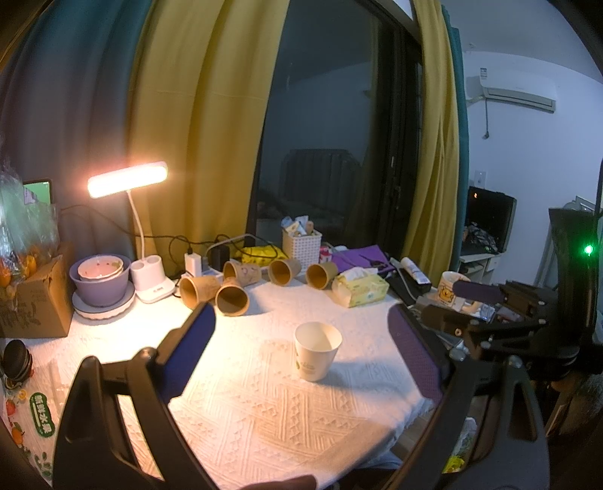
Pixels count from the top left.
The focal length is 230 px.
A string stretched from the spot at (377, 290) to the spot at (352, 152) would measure 830 millimetres.
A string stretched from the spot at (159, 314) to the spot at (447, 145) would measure 1442 millimetres.
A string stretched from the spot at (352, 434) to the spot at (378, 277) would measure 416 millimetres.
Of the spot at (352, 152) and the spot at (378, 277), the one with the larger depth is the spot at (352, 152).
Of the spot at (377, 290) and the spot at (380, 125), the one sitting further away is the spot at (380, 125).
